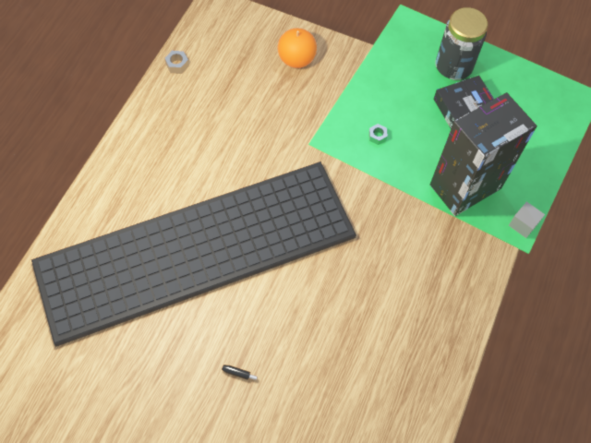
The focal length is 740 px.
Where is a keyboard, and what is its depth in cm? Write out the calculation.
Pixel: (188, 252)
Opposite edges: (43, 303), (337, 196)
Size in pixels = sqrt((337 - 43)**2 + (303 - 196)**2) = 313 px
Physical size ~ 43.2 cm
Distance from the camera = focal length * physical size / size in pixels = 740 * 43.2 / 313 = 102.1 cm
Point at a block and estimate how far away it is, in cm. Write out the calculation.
Pixel: (526, 220)
Opposite edges: (517, 231), (535, 208)
Size in pixels = sqrt((535 - 517)**2 + (231 - 208)**2) = 29 px
Physical size ~ 4.2 cm
Distance from the camera = focal length * physical size / size in pixels = 740 * 4.2 / 29 = 107.2 cm
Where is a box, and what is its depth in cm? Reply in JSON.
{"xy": [481, 152], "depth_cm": 92.9}
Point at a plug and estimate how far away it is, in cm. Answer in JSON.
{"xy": [238, 372], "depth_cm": 96.2}
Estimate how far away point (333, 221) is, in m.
1.054
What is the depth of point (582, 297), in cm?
184.3
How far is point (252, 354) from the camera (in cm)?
98.4
